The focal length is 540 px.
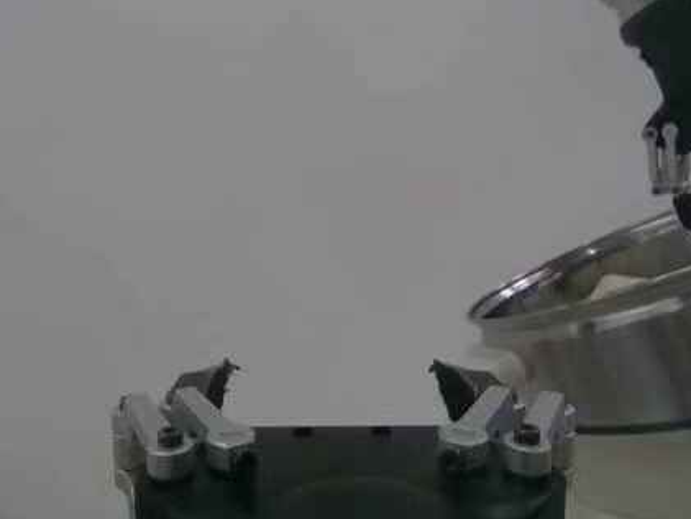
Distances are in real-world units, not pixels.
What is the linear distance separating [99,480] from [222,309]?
25.1 cm

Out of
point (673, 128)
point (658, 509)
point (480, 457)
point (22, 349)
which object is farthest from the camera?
point (22, 349)

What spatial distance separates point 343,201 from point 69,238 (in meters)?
0.35

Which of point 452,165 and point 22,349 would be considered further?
point 452,165

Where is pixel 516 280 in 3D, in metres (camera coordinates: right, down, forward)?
(0.147, 0.018, 0.481)

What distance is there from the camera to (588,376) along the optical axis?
0.29m

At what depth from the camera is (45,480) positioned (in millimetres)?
621

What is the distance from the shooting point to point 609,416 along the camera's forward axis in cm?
28.7

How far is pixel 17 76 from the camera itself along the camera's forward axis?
0.64 m

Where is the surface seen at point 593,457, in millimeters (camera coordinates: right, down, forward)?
(132, 106, 301)

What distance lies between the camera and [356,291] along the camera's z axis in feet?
2.31

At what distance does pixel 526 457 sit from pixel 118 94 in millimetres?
668

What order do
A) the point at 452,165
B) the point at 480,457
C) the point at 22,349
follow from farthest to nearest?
the point at 452,165, the point at 22,349, the point at 480,457

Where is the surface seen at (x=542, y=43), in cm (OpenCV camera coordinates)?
(27.7, -30.5, 77.8)

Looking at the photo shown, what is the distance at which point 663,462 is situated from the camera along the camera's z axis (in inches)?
11.01

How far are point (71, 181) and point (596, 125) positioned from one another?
0.71 meters

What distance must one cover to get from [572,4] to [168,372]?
755 mm

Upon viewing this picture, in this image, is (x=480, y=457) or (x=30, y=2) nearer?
(x=480, y=457)

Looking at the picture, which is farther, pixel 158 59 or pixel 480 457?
pixel 158 59

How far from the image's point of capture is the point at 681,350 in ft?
0.87

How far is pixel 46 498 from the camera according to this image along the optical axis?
620mm

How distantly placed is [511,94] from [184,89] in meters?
0.45

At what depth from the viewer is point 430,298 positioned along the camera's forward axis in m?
0.72
